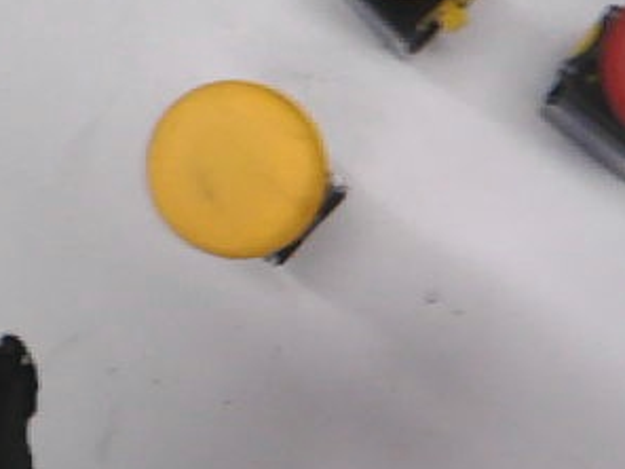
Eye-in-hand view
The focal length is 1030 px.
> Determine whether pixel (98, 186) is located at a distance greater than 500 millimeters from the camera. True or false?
False.
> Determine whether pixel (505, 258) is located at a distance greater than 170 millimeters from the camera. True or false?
True.
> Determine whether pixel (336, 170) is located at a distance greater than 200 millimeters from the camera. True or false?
True.
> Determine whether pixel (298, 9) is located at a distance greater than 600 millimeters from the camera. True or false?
False.
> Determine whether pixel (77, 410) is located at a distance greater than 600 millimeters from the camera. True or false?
False.
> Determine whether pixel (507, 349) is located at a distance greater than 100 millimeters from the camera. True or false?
True.
